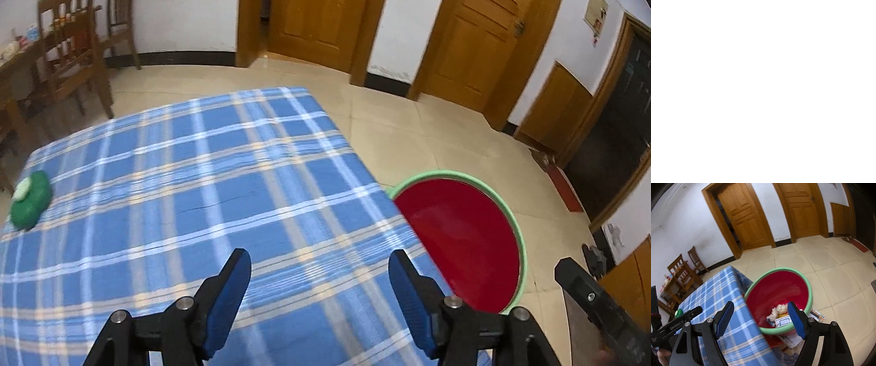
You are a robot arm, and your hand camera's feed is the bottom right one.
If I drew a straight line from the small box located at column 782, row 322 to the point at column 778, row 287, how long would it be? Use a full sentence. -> Between the small box located at column 782, row 322 and the point at column 778, row 287, the distance is 17.1 cm.
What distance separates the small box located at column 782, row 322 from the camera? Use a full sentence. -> The z-distance from the camera to the small box located at column 782, row 322 is 37.2 cm.
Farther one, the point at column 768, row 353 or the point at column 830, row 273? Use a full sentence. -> Of the point at column 768, row 353 and the point at column 830, row 273, the one farther from the camera is the point at column 830, row 273.
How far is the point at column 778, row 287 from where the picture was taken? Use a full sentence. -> The point at column 778, row 287 sits 40.1 cm from the camera.
